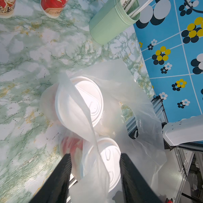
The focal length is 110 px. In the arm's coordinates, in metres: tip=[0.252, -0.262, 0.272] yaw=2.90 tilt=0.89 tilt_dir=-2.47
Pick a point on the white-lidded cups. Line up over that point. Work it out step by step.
White-lidded cups: pixel (92, 98)
Going straight down, the gripper lands at: (34, 131)
Gap right in the image: about 0.058 m
Gap up in the image: about 0.066 m
Image right, in the arm's axes = (cos(yaw), sin(yaw)) = (cos(2.90), sin(2.90)) = (-0.971, 0.239)
Image up, in the arm's axes = (-sin(yaw), cos(yaw)) = (-0.239, -0.971)
Move = gap right * image right + gap up * image up = 0.058 * (-0.971, 0.239) + 0.066 * (-0.239, -0.971) = (-0.072, -0.050) m
New position = tip + move = (0.252, -0.262) + (-0.072, -0.050) = (0.180, -0.312) m
Distance to move = sqrt((-0.072)^2 + (-0.050)^2) = 0.088 m
Already lined up (within 0.02 m)? 0.088 >= 0.02, so no
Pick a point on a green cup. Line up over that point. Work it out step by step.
Green cup: pixel (108, 26)
Going straight down, the gripper lands at: (34, 131)
Gap right in the image: about 0.192 m
Gap up in the image: about 0.331 m
Image right, in the arm's axes = (cos(yaw), sin(yaw)) = (cos(2.90), sin(2.90)) = (-0.971, 0.239)
Image up, in the arm's axes = (-sin(yaw), cos(yaw)) = (-0.239, -0.971)
Move = gap right * image right + gap up * image up = 0.192 * (-0.971, 0.239) + 0.331 * (-0.239, -0.971) = (-0.266, -0.276) m
New position = tip + move = (0.252, -0.262) + (-0.266, -0.276) = (-0.014, -0.538) m
Distance to move = sqrt((-0.266)^2 + (-0.276)^2) = 0.383 m
Already lined up (within 0.02 m)? 0.383 >= 0.02, so no
